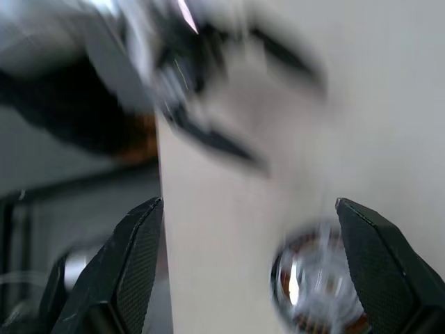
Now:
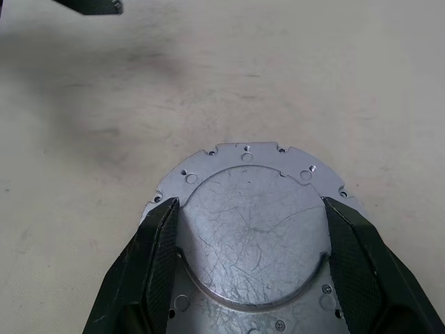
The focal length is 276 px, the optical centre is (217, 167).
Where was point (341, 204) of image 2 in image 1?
on the gripper
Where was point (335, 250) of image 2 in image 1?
on the gripper
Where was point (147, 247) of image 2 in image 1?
on the gripper
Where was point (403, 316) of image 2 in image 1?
on the gripper
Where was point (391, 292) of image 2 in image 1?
on the gripper
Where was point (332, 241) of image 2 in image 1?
on the gripper
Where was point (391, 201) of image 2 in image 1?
out of view
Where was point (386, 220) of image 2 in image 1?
out of view
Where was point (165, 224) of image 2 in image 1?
on the gripper
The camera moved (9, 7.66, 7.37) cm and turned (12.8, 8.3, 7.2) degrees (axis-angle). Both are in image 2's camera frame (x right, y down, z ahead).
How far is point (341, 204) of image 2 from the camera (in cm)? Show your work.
In image 1: it moves with the camera, so can't triangulate
Depth ≈ 9.8 cm
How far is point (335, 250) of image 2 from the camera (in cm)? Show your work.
In image 1: it moves with the camera, so can't triangulate
Depth ≈ 8.9 cm
